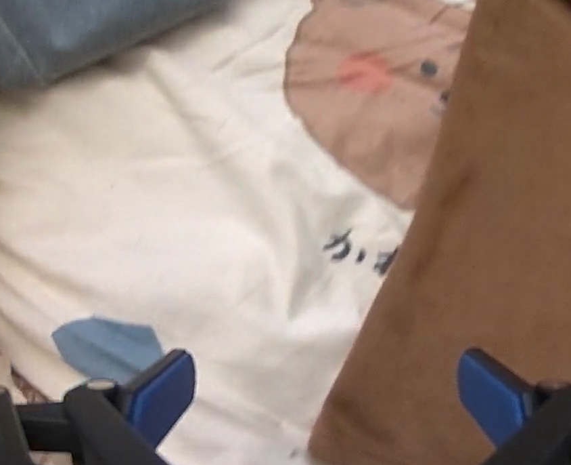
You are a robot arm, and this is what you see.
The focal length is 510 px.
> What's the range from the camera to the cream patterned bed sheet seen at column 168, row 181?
~25.4 centimetres.
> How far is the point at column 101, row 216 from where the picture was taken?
~24.5 centimetres.
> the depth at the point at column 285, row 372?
~23.5 centimetres.
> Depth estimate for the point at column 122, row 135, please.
~25.9 centimetres.
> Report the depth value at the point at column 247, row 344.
~23.4 centimetres.
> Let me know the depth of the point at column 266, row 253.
~24.6 centimetres.
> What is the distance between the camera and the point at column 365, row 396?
~23.8 centimetres.
